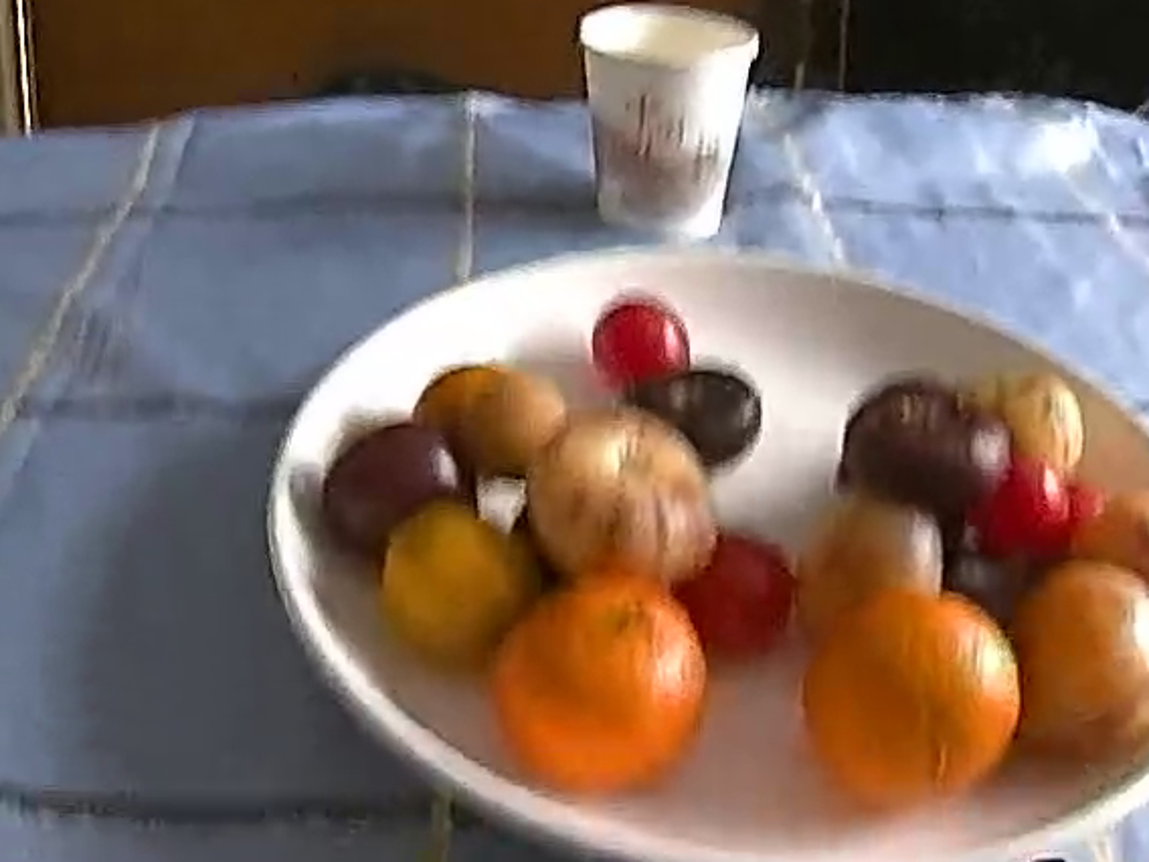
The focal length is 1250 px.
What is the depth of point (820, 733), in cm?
25.8
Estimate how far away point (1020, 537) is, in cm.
29.6
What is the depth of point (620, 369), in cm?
38.3
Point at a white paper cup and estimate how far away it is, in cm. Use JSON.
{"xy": [670, 71], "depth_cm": 45.3}
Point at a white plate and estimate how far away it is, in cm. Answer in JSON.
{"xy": [749, 810], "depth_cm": 26.5}
